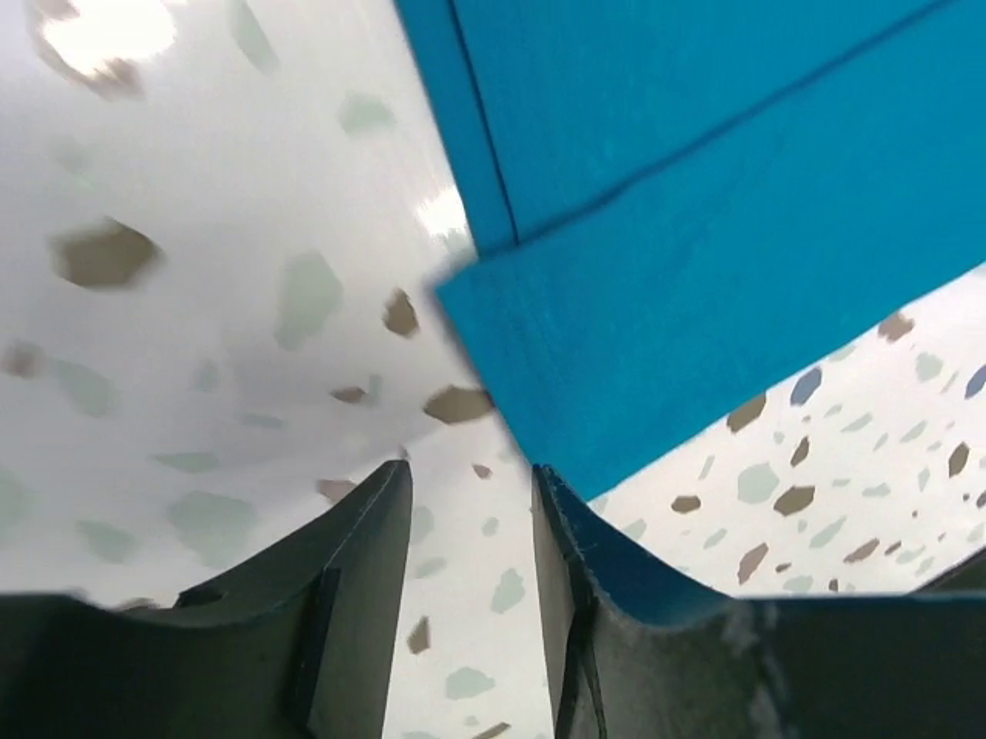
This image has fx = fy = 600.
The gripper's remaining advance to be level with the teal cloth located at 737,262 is 2.6 in.
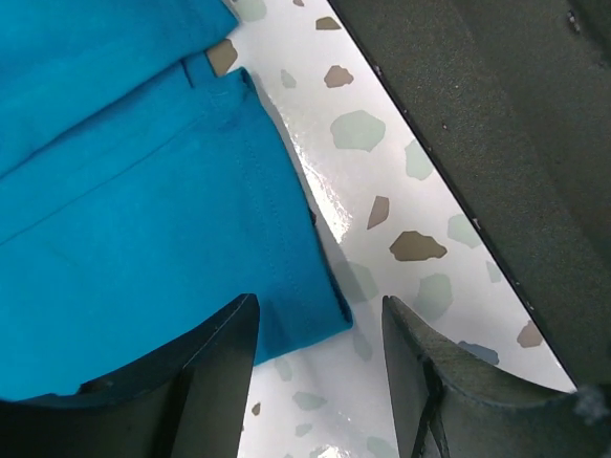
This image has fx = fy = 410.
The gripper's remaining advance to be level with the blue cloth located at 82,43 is 3.9 in.
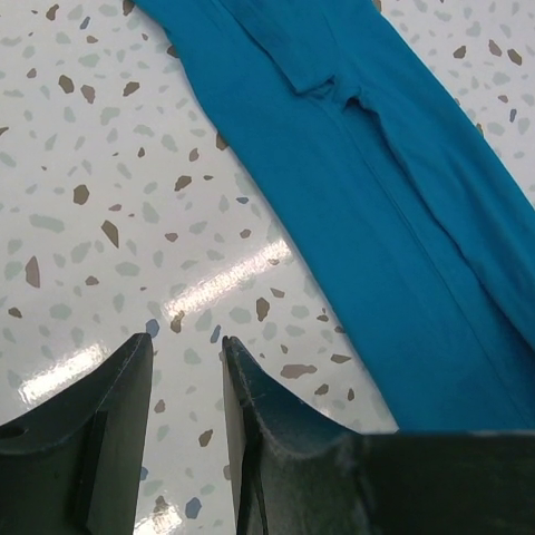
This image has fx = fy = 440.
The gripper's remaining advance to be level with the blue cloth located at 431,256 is 7.6 in.
